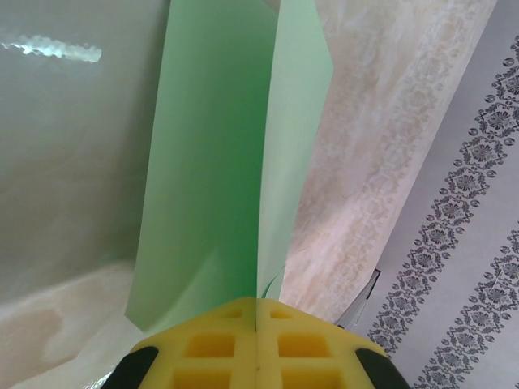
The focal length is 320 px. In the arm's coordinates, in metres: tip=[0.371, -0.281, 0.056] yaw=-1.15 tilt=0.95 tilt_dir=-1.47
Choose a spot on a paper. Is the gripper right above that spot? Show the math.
Paper: pixel (215, 133)
Spot straight below the gripper: (219, 287)
Error right in the picture ≈ 0.016 m
Error up in the picture ≈ 0.043 m
Picture right, in the arm's axes = (cos(yaw), sin(yaw)) = (cos(-1.15), sin(-1.15)) = (0.408, -0.913)
Picture up, in the arm's axes = (-sin(yaw), cos(yaw)) = (0.913, 0.408)
Move = error right · picture right + error up · picture up = 0.016 · (0.408, -0.913) + 0.043 · (0.913, 0.408) = (0.046, 0.003) m
Goal = tip + move = (0.371, -0.281) + (0.046, 0.003) = (0.417, -0.278) m
Distance to move = √(0.046² + 0.003²) = 0.046 m
Lined up (within 0.02 m)? 0.046 ≥ 0.02, so no
